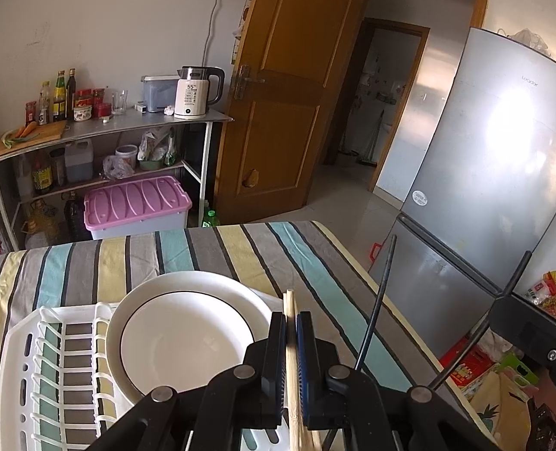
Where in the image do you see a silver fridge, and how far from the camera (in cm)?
(499,173), 58.3 cm

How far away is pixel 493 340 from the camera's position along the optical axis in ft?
2.396

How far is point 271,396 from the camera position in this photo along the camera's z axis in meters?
0.070

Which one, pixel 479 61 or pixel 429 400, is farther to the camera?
pixel 479 61

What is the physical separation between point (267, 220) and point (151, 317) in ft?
5.401

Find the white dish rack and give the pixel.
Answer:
(20,381)

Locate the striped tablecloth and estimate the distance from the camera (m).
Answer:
(210, 251), 0.407 m

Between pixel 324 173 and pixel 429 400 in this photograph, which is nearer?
pixel 429 400

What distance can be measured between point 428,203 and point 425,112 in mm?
1949

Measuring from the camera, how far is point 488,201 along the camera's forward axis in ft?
2.067

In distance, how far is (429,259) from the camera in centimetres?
82.3

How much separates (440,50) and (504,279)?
7.772 feet

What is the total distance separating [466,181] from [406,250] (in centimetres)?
34.7

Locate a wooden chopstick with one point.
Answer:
[290, 307]

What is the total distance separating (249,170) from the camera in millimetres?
1562

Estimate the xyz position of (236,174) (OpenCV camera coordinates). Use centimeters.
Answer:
(-24.3, -29.6, 151.0)

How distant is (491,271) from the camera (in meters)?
0.640

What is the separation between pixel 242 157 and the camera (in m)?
1.469

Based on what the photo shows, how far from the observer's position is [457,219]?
28.44 inches

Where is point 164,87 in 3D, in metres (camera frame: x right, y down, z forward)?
(-0.556, -0.681, 1.083)

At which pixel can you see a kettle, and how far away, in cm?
(198, 91), 99.6 cm

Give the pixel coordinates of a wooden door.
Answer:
(287, 91)

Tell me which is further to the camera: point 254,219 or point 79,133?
point 254,219
